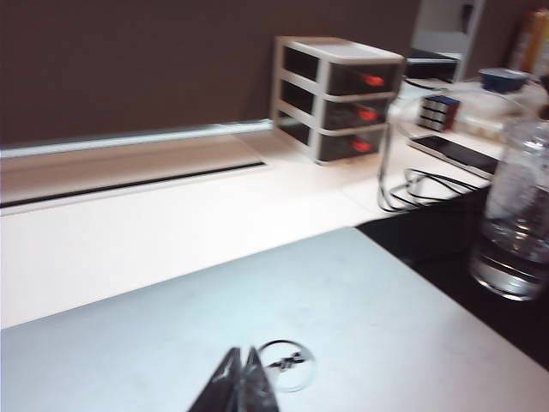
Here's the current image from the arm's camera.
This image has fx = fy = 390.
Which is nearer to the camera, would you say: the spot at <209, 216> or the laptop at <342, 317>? The laptop at <342, 317>
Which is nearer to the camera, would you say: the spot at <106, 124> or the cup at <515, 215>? The cup at <515, 215>
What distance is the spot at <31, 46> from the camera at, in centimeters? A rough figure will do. 47 centimeters
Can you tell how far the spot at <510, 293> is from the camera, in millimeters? 357 millimeters
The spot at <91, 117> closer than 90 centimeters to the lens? Yes
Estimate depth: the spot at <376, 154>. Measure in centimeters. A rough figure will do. 66 centimeters
